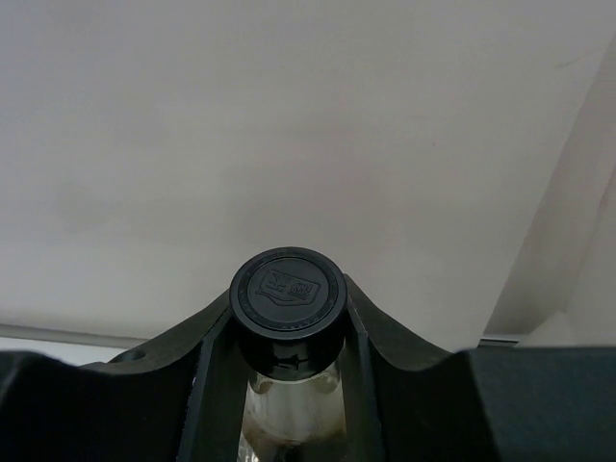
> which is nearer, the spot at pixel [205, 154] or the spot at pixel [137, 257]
The spot at pixel [205, 154].
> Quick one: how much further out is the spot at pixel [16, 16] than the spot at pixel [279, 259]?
Approximately 19.9 cm.
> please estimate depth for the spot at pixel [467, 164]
Approximately 34.9 cm.
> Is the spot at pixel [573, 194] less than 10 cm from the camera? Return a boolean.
False
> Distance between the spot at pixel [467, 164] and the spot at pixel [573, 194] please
Approximately 10.5 cm.
